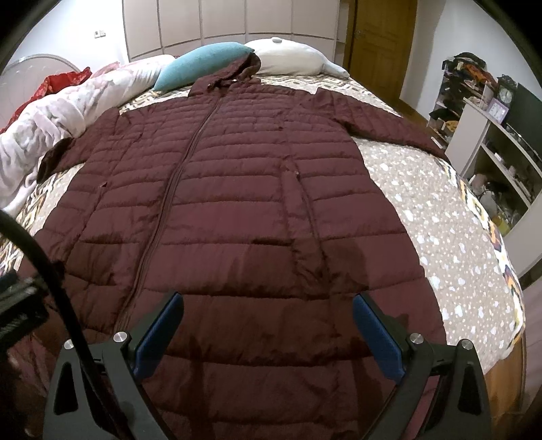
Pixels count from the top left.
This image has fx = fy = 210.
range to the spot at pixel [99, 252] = 6.8 inches
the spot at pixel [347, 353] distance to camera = 4.7 inches
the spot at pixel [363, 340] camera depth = 4.8 inches
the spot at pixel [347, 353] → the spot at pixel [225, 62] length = 35.4 inches
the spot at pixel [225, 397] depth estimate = 4.0 inches
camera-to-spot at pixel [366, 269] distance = 6.2 inches
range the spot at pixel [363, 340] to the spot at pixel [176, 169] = 11.0 inches
